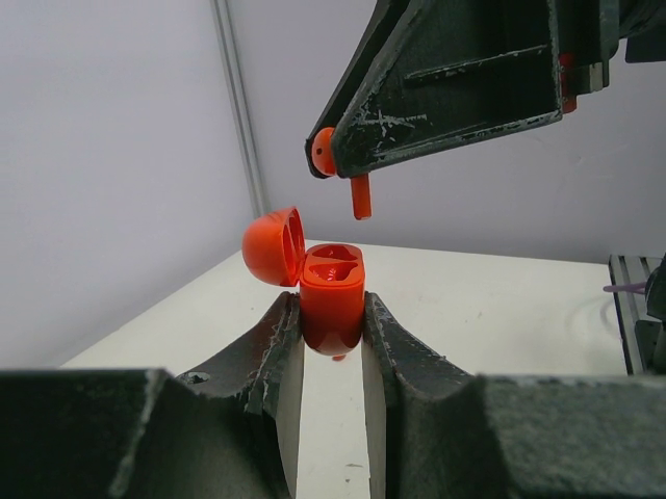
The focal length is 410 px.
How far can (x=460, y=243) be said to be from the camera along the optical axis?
31.55 inches

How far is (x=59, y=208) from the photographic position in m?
0.593

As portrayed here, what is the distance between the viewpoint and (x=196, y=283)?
78.6 centimetres

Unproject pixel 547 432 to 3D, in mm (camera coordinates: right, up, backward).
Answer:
(17, -14, -31)

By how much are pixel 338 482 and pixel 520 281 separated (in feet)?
1.425

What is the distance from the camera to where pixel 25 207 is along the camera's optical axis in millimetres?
553

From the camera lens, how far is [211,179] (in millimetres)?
852

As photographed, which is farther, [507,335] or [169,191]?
[169,191]

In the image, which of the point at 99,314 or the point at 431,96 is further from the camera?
the point at 99,314

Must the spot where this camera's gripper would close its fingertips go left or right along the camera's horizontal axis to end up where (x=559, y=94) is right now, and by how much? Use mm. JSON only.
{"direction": "right", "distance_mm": 75}

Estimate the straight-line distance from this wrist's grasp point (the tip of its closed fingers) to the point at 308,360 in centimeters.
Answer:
40.3

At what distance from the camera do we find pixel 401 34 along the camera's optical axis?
0.414 feet

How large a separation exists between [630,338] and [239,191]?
765 mm

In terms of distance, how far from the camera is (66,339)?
2.018ft

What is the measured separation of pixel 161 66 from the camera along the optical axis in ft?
2.376

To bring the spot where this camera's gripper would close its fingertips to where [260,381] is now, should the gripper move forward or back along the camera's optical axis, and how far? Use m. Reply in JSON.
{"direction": "back", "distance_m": 0.077}

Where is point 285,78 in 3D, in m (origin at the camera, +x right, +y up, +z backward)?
(-0.097, 0.357, -0.829)

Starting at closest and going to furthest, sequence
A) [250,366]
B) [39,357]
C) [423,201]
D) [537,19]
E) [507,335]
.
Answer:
[250,366], [537,19], [507,335], [39,357], [423,201]

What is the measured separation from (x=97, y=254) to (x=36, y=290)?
0.101 metres

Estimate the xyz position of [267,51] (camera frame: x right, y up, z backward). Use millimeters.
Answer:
(-133, 410, -822)

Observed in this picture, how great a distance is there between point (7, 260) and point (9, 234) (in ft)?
0.115

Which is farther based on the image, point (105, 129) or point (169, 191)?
point (169, 191)

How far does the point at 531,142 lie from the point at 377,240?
351 mm

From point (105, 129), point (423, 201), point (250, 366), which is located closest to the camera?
point (250, 366)

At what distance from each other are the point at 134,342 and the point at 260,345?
61.1cm

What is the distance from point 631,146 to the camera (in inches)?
24.33

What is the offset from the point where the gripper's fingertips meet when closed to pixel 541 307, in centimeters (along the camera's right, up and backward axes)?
(29.5, -5.8, -42.5)
